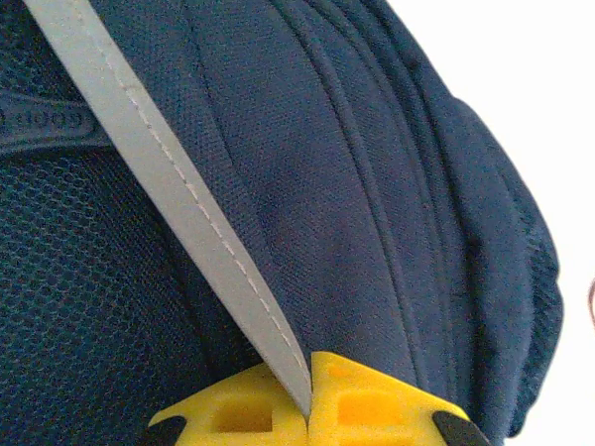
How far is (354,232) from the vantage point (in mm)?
94

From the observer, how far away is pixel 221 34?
87mm

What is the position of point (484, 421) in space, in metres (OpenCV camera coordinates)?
(0.065, 0.069, 0.133)

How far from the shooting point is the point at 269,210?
0.084 meters

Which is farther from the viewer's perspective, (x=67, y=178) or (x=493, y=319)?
(x=493, y=319)

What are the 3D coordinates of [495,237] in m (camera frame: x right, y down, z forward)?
(0.063, 0.005, 0.122)

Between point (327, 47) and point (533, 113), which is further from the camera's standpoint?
point (533, 113)

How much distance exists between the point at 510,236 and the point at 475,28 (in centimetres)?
13.3

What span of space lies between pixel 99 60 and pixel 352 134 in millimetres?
61

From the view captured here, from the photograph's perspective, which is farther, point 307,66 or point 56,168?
point 307,66

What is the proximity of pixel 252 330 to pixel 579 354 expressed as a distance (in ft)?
0.932

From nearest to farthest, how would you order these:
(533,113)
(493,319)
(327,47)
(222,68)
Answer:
(222,68) < (327,47) < (493,319) < (533,113)

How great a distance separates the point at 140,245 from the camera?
0.259 ft

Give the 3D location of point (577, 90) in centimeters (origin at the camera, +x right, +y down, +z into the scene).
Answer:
(16.8, -7.9, 22.9)

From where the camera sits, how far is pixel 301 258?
0.086 meters

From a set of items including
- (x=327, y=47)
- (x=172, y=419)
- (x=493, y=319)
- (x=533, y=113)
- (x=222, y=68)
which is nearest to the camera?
(x=172, y=419)

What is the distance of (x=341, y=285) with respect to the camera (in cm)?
9.1

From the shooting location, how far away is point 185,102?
0.072 meters

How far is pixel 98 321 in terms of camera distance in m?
0.078

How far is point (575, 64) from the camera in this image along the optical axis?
0.742ft

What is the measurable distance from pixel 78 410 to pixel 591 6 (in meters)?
0.309

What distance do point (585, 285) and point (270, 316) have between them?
0.270 m
